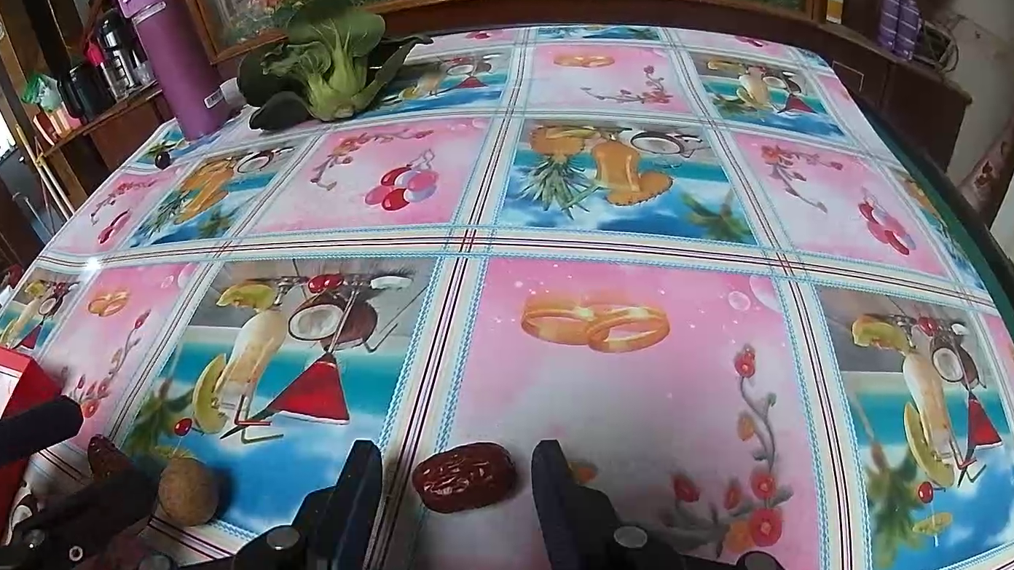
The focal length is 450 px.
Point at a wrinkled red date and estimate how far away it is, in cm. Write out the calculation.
Pixel: (470, 475)
Endpoints: (415, 489), (513, 466)
Span in the image = sqrt((513 - 415)^2 + (489 - 466)^2) = 101 px
Actual span ≈ 2.7 cm
Distance from the camera = focal length * actual span / span in the image = 450 * 2.7 / 101 = 12.0 cm
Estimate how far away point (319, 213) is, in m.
0.235
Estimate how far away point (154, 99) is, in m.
1.038
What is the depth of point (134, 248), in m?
0.268
